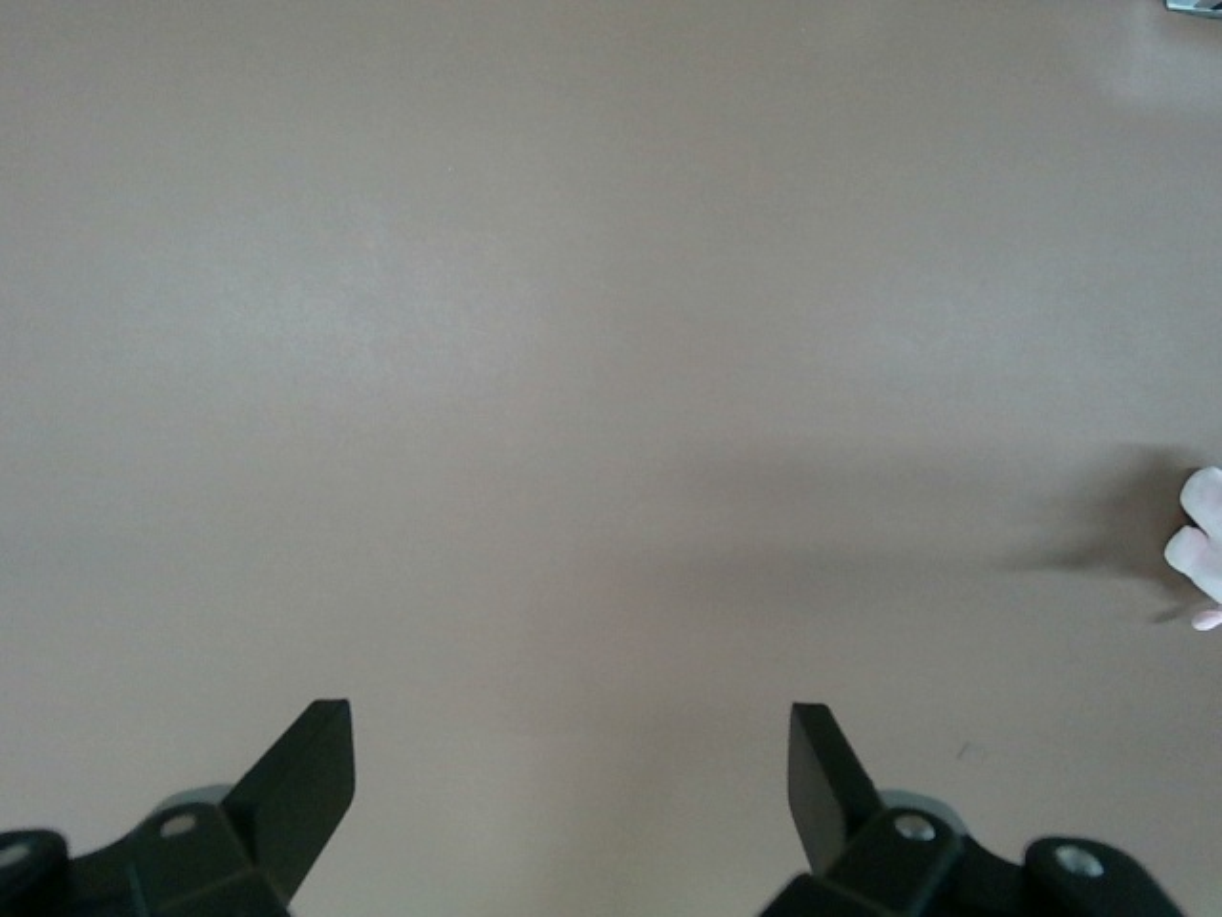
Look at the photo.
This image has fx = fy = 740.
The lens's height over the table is 62.4 centimetres.
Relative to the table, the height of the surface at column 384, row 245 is 0.0 centimetres.
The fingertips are 46.8 centimetres off the table.
